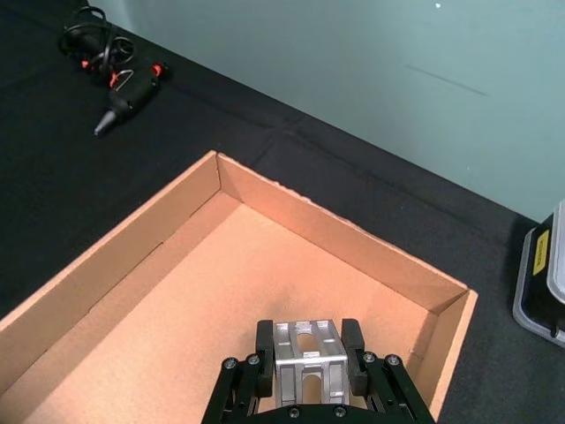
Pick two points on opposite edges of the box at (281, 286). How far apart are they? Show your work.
Physical size ≈ 24.0 cm
Endpoints: (42, 288), (464, 286)
Apparent size = √((464 − 42)² + (288 − 286)²) = 422 px
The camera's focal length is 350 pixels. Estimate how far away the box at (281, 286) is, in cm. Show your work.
Depth = focal length × physical size / apparent size = 350 × 24.0 / 422 = 19.9 cm
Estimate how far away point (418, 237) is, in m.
0.28
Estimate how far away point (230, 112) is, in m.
0.35
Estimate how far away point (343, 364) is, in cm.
14.1
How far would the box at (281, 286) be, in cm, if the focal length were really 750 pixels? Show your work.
Depth = focal length × physical size / apparent size = 750 × 24.0 / 422 = 42.7 cm
